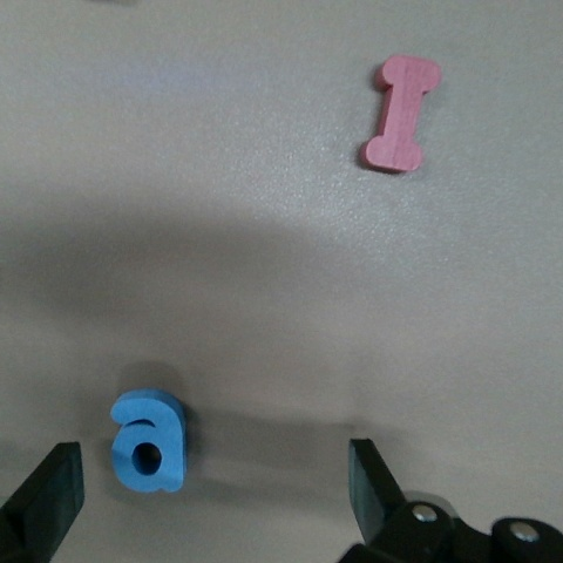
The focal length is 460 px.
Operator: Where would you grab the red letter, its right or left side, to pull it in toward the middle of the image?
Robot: left
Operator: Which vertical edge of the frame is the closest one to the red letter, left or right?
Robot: right
